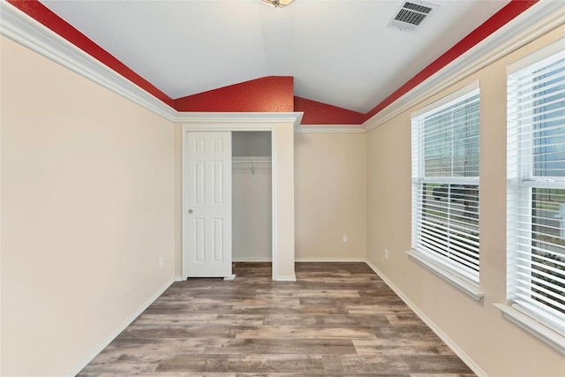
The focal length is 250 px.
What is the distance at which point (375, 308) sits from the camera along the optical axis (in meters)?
2.65

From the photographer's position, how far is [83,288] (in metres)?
1.85

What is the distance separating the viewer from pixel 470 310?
5.99ft

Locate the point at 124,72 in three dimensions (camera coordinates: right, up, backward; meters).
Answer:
(-1.47, 1.07, -2.36)

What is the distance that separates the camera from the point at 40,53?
150cm

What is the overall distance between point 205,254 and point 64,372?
1887 mm

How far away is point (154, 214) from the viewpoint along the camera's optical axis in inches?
115

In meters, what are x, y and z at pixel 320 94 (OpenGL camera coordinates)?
(0.55, 1.40, -3.75)

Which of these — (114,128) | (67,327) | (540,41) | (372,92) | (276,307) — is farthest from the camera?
(372,92)

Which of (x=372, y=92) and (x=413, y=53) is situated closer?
(x=413, y=53)

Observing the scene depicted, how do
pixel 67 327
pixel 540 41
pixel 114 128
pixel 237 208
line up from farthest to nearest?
pixel 237 208, pixel 114 128, pixel 67 327, pixel 540 41

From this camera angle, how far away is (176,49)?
237 cm

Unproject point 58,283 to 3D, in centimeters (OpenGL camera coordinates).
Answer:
(-145, -62, -165)

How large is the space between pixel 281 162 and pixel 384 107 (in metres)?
1.55

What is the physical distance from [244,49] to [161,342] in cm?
283

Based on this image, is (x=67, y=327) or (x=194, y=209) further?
(x=194, y=209)

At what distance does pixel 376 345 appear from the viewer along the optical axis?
2.06 meters

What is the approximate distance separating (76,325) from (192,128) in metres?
2.43

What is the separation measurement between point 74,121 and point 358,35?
230 cm

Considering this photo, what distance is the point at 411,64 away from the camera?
241 cm

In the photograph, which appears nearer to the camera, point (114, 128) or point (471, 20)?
point (471, 20)

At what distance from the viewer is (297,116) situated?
134 inches

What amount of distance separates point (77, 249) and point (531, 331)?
2.84 meters
